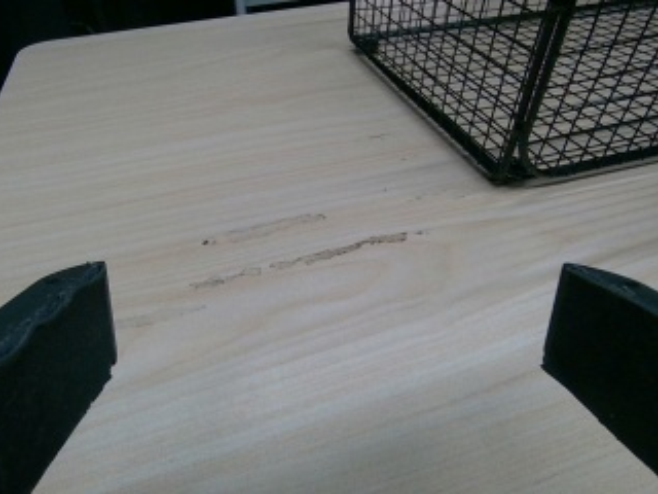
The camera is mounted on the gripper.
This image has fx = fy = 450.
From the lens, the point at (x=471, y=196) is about 223 millimetres away.
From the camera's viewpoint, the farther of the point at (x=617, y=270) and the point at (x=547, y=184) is the point at (x=547, y=184).
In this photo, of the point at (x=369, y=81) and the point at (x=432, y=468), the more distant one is the point at (x=369, y=81).
